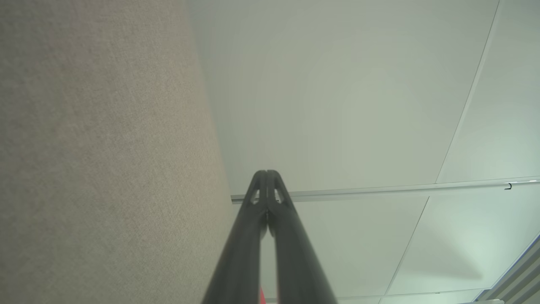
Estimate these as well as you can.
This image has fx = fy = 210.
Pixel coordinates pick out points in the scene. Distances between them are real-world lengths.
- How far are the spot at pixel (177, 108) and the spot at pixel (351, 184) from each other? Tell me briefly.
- ~71.5 cm
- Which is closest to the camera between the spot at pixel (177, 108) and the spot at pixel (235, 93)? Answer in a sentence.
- The spot at pixel (177, 108) is the nearer one.
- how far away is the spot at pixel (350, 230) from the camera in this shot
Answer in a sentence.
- Its depth is about 91.3 cm.
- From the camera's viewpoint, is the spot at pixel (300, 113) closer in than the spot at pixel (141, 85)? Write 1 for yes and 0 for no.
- 0
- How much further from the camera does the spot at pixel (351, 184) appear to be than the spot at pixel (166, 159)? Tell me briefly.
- 55.5 cm.
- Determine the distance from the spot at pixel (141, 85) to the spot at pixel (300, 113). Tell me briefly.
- Somewhere around 53.0 cm.
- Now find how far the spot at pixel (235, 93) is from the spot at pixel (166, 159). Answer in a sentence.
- I'd say 45.8 cm.
